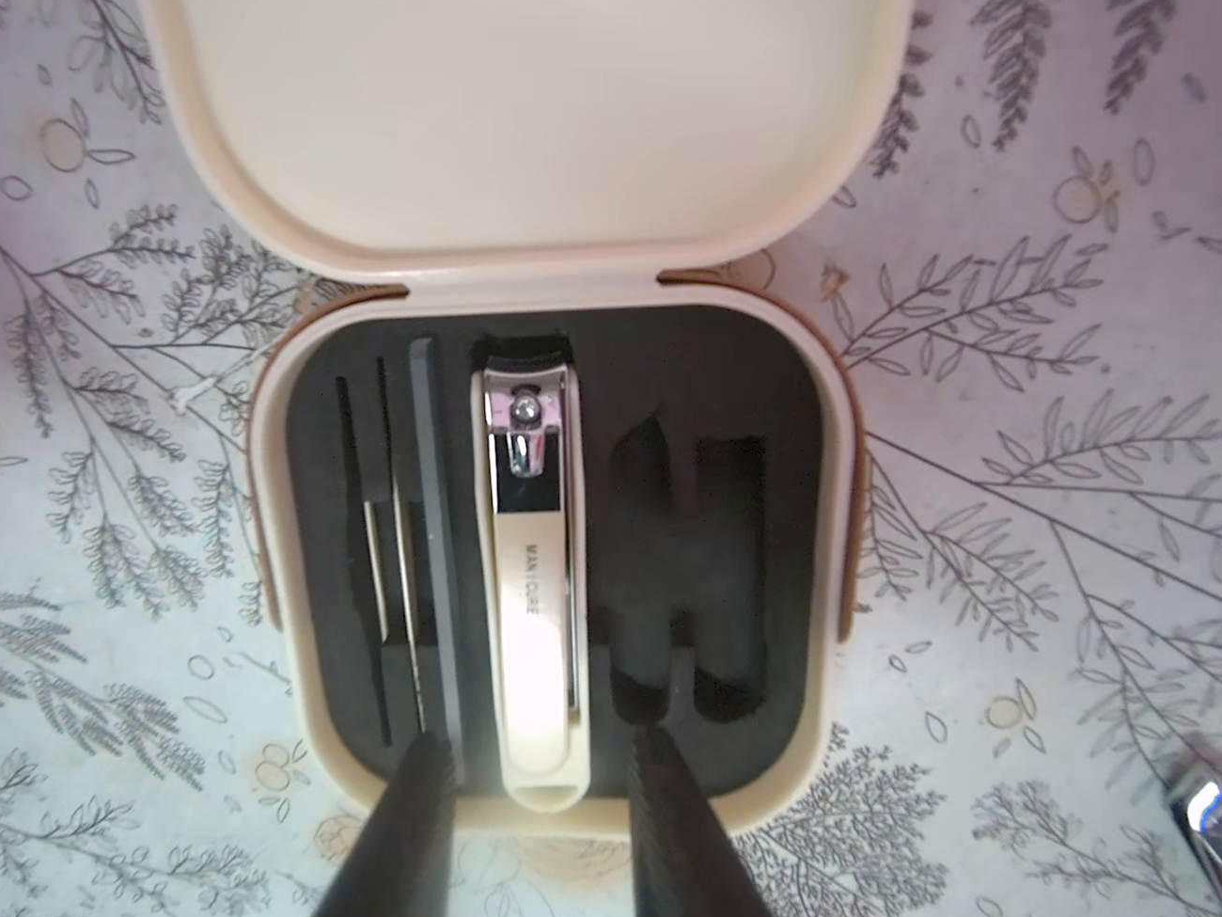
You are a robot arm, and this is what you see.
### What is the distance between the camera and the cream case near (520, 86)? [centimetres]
8.8 cm

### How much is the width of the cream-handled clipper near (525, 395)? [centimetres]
1.9 cm

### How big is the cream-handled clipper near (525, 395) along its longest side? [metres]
0.092 m

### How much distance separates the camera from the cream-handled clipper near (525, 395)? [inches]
4.4 in

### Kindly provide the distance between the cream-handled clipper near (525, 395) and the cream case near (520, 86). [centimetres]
4.6 cm

